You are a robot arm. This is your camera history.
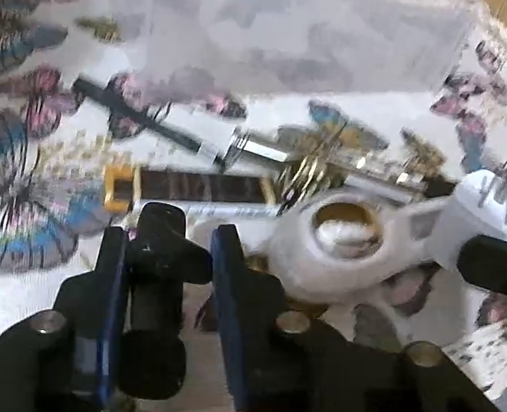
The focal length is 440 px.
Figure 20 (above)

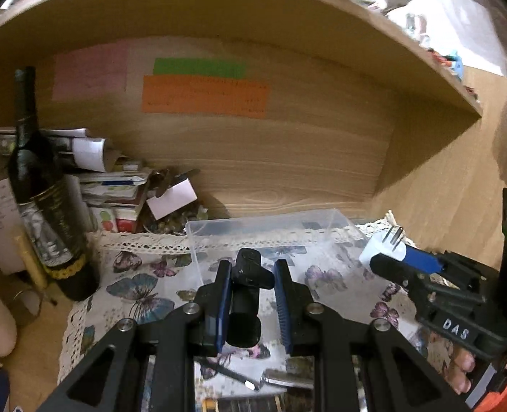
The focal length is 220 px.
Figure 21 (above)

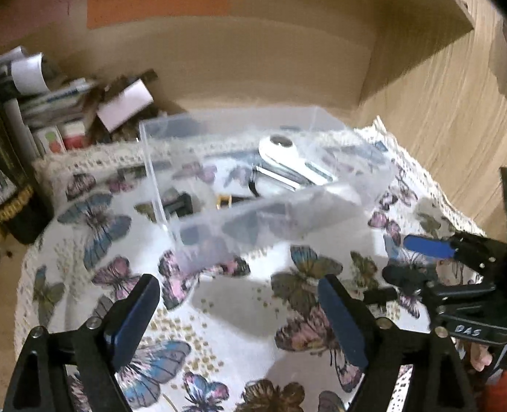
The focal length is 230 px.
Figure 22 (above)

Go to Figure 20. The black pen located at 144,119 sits 21.6 cm from the camera.
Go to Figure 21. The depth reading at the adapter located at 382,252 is 15.6 cm.
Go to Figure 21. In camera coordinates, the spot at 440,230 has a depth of 30.8 cm.
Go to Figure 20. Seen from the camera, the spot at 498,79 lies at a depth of 40.5 cm.
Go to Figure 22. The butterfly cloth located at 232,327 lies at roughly 15.4 cm from the camera.
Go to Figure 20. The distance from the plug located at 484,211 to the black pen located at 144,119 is 16.6 cm.
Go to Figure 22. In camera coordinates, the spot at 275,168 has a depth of 29.1 cm.
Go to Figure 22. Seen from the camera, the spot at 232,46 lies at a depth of 28.6 cm.
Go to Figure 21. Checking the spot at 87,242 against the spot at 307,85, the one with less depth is the spot at 87,242.
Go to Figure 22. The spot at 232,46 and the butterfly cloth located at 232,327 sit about 36.7 cm from each other.
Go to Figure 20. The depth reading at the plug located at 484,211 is 14.4 cm.
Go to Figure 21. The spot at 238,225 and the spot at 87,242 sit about 21.9 cm from each other.
